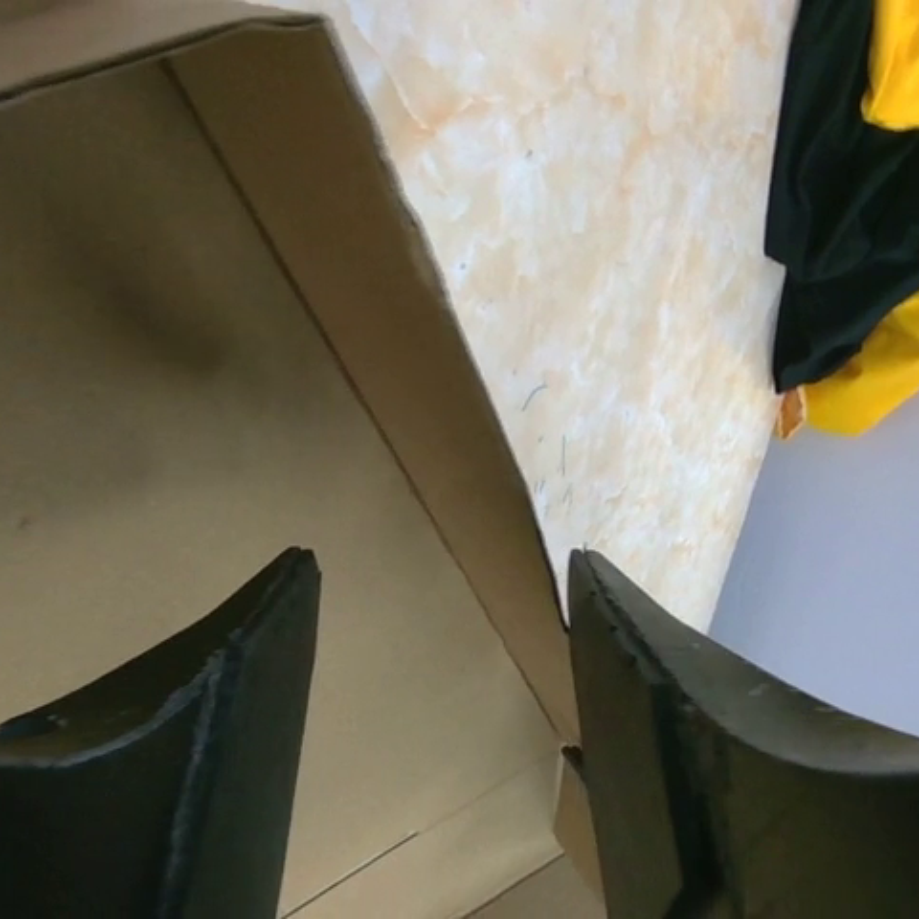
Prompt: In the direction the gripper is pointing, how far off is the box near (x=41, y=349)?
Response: 5.2 centimeters

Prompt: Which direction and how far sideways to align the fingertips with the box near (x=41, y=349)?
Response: left: 8.7 centimeters

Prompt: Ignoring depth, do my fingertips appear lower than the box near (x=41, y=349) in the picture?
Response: yes

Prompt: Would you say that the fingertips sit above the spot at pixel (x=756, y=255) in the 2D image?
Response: no

